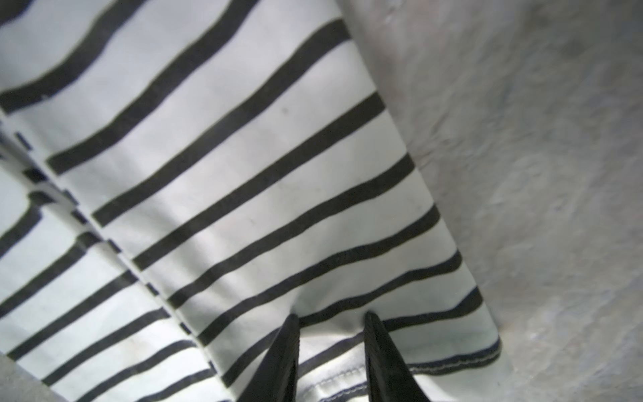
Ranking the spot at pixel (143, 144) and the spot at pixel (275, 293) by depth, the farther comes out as the spot at pixel (275, 293).
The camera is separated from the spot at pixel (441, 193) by 76 millimetres.
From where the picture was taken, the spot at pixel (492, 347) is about 94 millimetres away.
